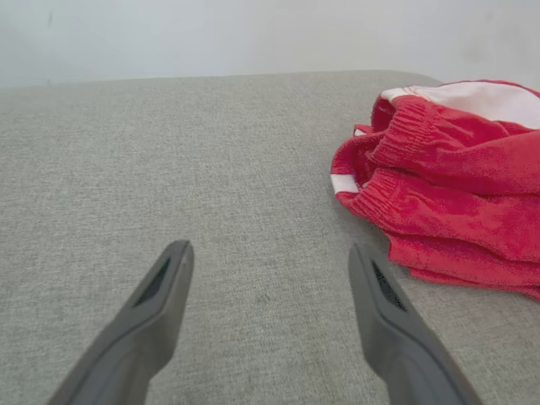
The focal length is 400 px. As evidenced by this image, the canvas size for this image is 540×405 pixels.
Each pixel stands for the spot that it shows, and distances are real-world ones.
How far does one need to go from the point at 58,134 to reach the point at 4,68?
41.1 cm

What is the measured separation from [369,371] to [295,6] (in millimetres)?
567

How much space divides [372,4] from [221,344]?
1.997ft

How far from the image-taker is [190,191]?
0.22 metres

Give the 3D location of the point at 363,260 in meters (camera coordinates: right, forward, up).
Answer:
(0.023, 0.099, -0.014)

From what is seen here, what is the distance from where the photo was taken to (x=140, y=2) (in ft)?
1.80

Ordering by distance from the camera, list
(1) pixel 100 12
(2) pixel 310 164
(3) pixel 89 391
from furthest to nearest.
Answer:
(1) pixel 100 12
(2) pixel 310 164
(3) pixel 89 391

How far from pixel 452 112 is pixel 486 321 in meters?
0.10

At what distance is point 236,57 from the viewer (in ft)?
2.05

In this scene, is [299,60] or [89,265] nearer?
[89,265]

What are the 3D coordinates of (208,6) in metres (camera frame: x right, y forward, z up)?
(-0.090, 0.569, 0.282)

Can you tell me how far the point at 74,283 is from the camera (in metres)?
0.17

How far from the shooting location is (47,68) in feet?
1.89

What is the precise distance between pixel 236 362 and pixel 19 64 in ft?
1.96

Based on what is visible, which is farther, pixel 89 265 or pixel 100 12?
pixel 100 12

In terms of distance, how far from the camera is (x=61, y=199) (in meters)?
0.21

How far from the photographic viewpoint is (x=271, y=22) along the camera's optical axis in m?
0.60

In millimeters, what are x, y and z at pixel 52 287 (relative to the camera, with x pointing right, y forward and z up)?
(-94, 171, -36)

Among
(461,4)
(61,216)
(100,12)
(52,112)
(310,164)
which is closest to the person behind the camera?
(61,216)

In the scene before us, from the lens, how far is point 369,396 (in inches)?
5.74

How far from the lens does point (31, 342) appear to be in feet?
0.50

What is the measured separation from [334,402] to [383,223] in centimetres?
8.0
